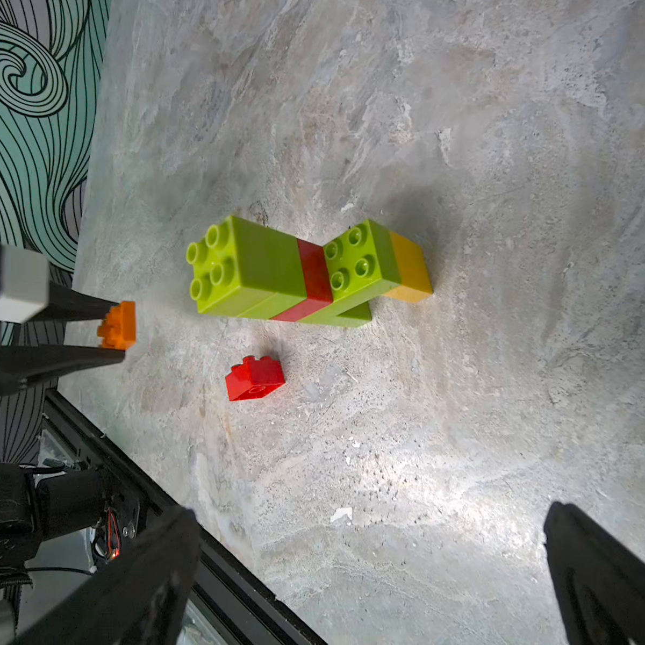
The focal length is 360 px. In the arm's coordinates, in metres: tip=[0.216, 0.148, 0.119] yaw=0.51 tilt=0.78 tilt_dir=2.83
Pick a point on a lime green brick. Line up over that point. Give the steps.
Lime green brick: pixel (249, 276)
Going straight down, the gripper lands at: (494, 436)
Offset right in the picture ≈ -0.070 m
Offset up in the picture ≈ 0.071 m
Picture right, in the arm's axes = (cos(yaw), sin(yaw)) = (cos(0.51), sin(0.51)) = (0.873, 0.488)
Picture up, in the arm's axes = (-sin(yaw), cos(yaw)) = (-0.488, 0.873)
Move = offset right · picture right + offset up · picture up = -0.070 · (0.873, 0.488) + 0.071 · (-0.488, 0.873) = (-0.096, 0.028) m
Goal = tip + move = (0.216, 0.148) + (-0.096, 0.028) = (0.120, 0.176) m
Length of the move = √((-0.096)² + 0.028²) = 0.100 m
Lined up before moving (within 0.02 m)? 0.100 ≥ 0.02, so no
